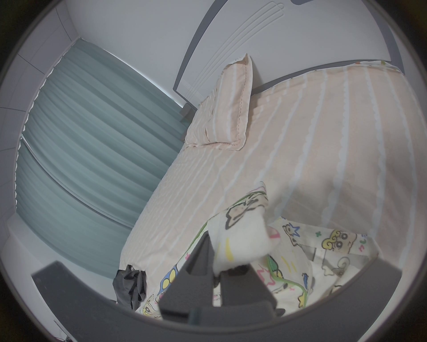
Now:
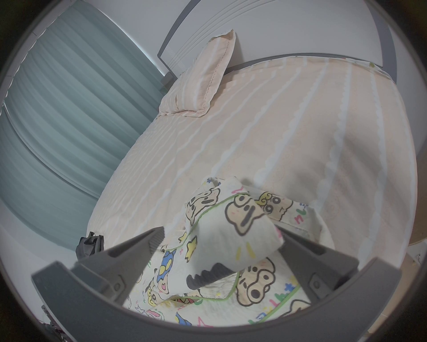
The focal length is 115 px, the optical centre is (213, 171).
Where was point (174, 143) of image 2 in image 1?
[217, 180]
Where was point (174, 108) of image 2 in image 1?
[205, 141]
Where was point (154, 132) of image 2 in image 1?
[186, 165]
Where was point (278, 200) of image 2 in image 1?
[346, 236]
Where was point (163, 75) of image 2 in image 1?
[181, 106]
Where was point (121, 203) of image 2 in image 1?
[164, 241]
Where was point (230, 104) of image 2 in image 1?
[269, 134]
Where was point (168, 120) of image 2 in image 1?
[200, 152]
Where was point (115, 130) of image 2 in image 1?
[143, 164]
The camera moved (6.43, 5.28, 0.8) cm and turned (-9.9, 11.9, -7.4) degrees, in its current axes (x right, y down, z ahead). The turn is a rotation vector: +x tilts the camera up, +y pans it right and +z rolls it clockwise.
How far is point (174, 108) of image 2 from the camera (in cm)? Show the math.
In image 1: (205, 141)
Lens distortion: too large to triangulate
Depth ≈ 51.3 cm
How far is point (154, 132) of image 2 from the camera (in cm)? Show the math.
In image 1: (186, 165)
Lens distortion: too large to triangulate
Depth ≈ 63.4 cm
